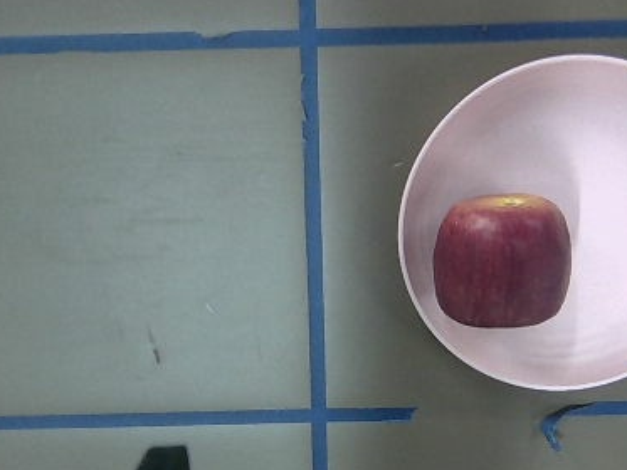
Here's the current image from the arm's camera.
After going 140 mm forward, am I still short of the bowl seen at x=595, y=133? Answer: Yes
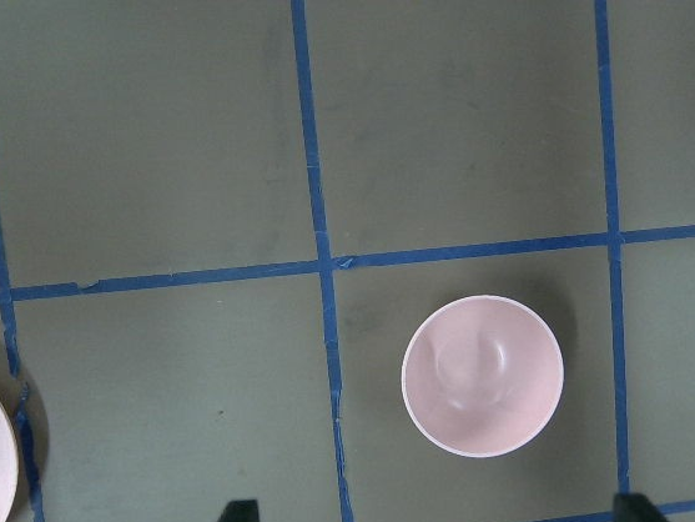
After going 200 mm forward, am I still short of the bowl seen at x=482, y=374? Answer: Yes
